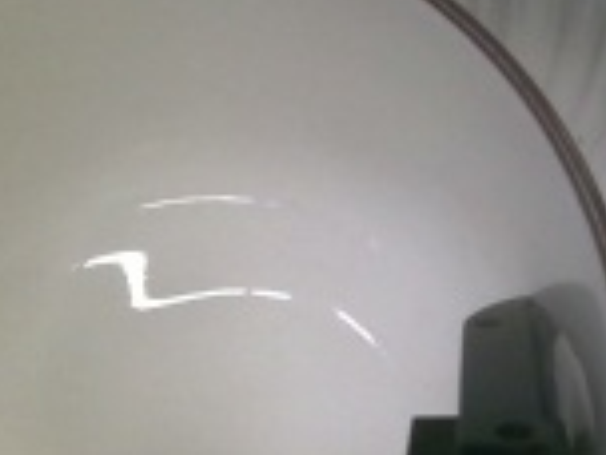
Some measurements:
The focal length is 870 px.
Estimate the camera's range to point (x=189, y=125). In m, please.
0.133

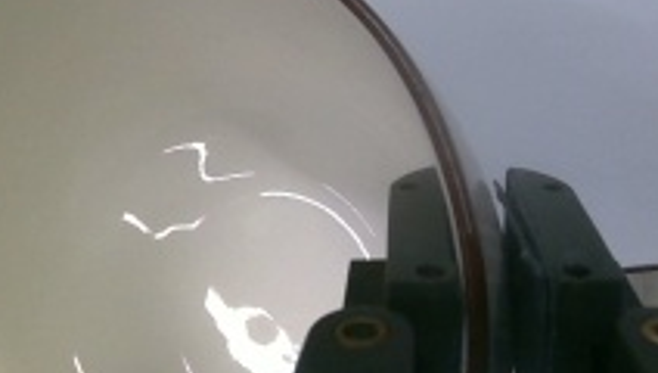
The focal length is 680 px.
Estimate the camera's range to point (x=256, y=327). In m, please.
0.146

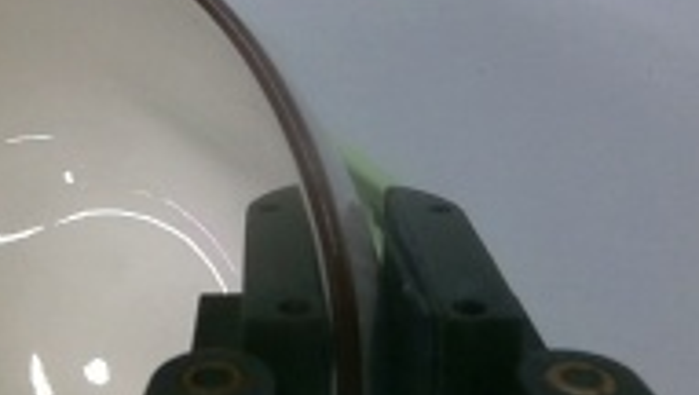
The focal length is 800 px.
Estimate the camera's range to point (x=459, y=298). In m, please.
0.079

